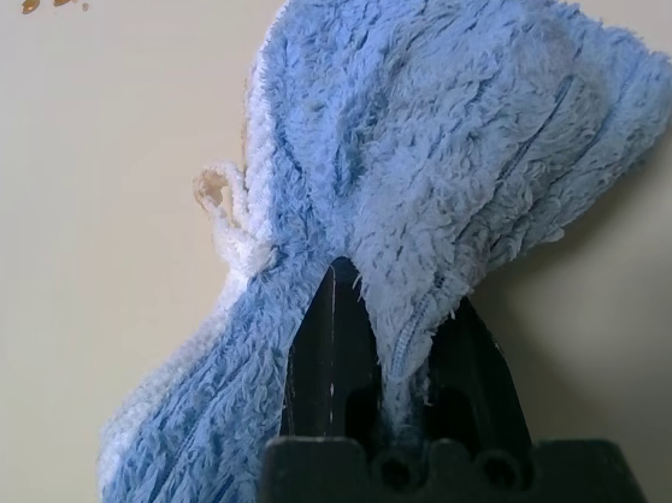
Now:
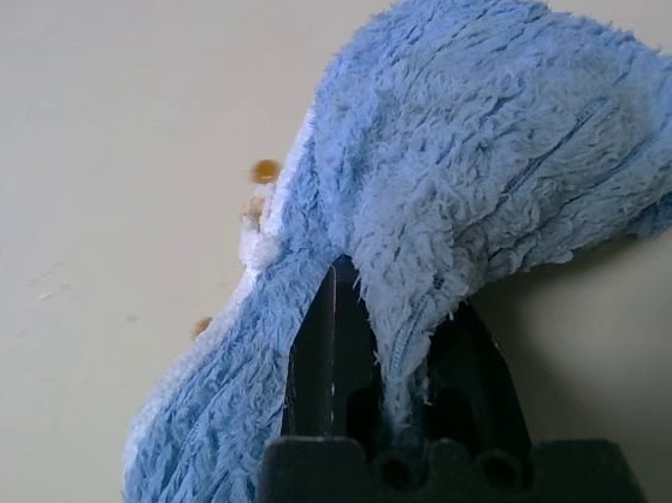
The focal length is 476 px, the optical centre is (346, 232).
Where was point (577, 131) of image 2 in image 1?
moved
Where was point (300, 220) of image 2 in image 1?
moved
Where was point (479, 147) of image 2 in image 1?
moved
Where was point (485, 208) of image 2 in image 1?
moved
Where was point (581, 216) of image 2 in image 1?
moved
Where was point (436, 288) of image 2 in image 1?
moved
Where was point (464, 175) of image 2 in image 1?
moved
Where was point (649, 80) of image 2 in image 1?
moved
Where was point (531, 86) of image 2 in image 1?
moved
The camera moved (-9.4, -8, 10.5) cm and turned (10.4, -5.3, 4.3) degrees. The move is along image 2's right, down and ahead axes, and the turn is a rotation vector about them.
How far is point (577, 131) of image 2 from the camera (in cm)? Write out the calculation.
Match in image 1: it moved, so can't triangulate
Depth ≈ 9.9 cm
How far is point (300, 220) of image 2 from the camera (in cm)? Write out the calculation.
Match in image 1: it moved, so can't triangulate
Depth ≈ 11.8 cm
